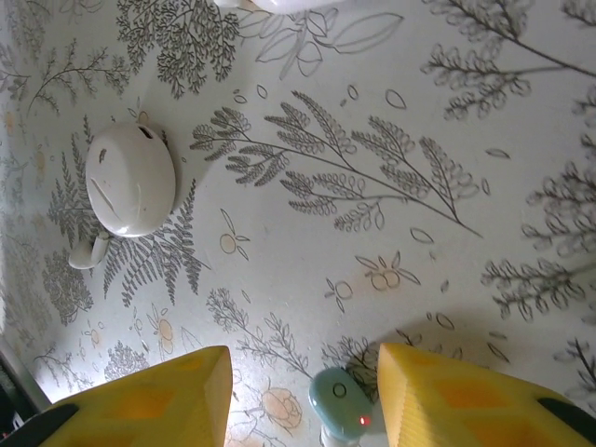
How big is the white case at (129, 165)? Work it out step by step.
Physical size ≈ 4.8 cm
Edges: (127, 122), (133, 237)
Apparent size = √((133 - 127)² + (237 - 122)²) = 115 px
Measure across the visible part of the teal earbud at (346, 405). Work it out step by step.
Physical size ≈ 1.7 cm
Edges: (317, 415), (368, 399)
Apparent size = √((368 - 317)² + (415 - 399)²) = 53 px
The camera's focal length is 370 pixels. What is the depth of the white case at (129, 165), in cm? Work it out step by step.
Depth = focal length · physical size / apparent size = 370 · 4.8 / 115 = 15.4 cm
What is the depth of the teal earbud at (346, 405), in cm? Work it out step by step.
Depth = focal length · physical size / apparent size = 370 · 1.7 / 53 = 11.9 cm
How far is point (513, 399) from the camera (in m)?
0.063
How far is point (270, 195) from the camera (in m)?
0.127
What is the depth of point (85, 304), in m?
0.228
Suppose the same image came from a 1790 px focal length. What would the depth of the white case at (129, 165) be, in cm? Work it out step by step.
Depth = focal length · physical size / apparent size = 1790 · 4.8 / 115 = 74.7 cm
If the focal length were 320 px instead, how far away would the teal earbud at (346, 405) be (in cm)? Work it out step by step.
Depth = focal length · physical size / apparent size = 320 · 1.7 / 53 = 10.3 cm
